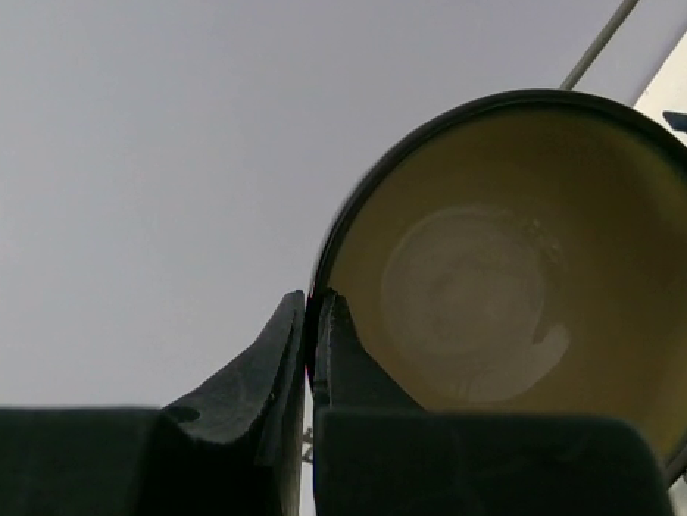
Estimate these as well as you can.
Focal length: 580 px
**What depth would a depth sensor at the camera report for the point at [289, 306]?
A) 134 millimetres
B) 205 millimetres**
A

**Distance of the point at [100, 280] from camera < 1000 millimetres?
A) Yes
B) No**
A

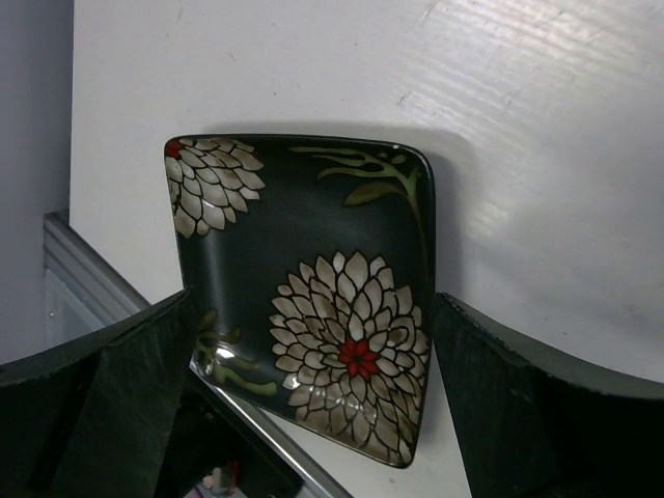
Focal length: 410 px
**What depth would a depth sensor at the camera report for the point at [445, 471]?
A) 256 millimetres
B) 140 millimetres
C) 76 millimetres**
A

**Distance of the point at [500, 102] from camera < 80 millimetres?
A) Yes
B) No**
B

